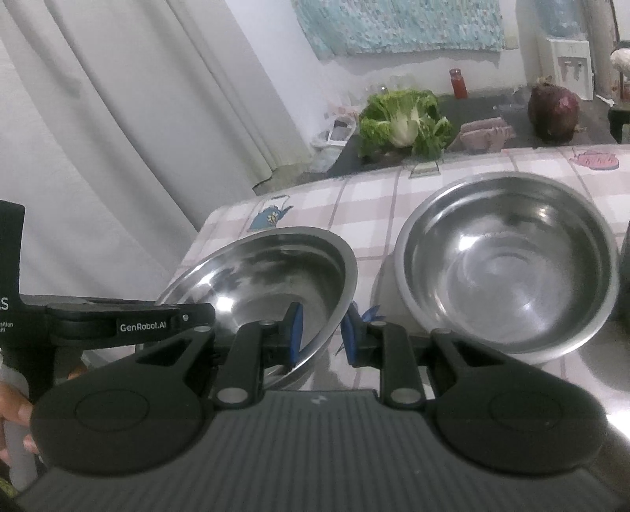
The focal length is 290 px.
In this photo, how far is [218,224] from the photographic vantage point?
1.510 ft

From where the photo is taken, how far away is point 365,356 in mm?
90

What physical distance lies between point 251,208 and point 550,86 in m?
0.52

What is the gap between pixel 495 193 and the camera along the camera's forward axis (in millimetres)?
214

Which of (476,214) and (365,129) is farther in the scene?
(365,129)

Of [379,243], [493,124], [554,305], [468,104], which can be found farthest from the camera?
[468,104]

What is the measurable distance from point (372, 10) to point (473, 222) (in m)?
1.74

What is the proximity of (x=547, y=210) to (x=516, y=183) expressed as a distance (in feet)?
0.12

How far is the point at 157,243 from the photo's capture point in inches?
45.09

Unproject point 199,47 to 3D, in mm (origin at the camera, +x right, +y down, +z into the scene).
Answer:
(-629, -1019, 1210)

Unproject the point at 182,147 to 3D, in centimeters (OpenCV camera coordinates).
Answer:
(-63.7, -43.3, 122.0)

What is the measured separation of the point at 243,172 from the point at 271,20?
3.022 ft

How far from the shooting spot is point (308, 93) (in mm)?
1632

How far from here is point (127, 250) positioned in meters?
1.01

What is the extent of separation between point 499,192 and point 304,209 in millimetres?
240

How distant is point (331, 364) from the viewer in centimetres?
21.3

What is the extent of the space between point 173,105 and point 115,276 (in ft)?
2.67

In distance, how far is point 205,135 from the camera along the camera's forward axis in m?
1.34

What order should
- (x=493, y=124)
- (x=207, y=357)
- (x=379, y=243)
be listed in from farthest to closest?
(x=493, y=124) > (x=379, y=243) > (x=207, y=357)

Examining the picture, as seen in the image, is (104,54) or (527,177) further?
(104,54)

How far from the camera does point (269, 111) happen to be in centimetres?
148.4

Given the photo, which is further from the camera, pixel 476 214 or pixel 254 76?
pixel 254 76

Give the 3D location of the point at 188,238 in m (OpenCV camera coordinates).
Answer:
(-0.597, -0.013, 1.249)
